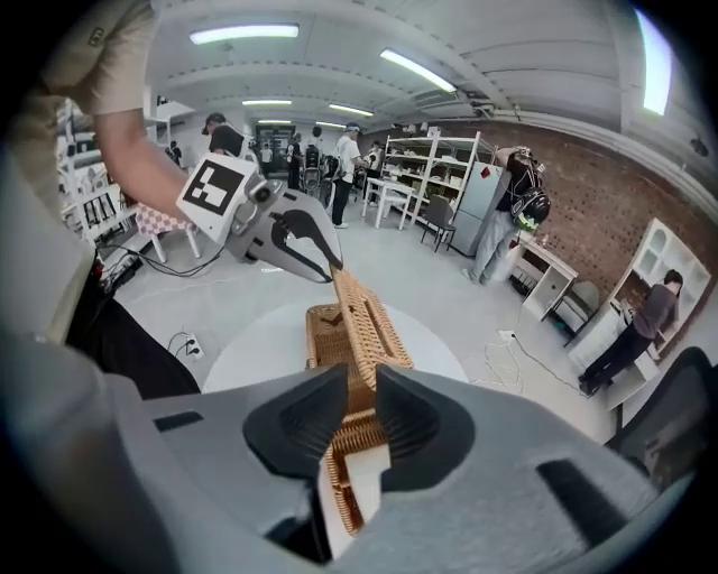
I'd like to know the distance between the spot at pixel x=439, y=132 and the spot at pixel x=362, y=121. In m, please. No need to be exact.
3.8

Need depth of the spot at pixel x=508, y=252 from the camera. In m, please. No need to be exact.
1.9

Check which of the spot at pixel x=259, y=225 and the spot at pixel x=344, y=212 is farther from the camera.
spot at pixel x=344, y=212

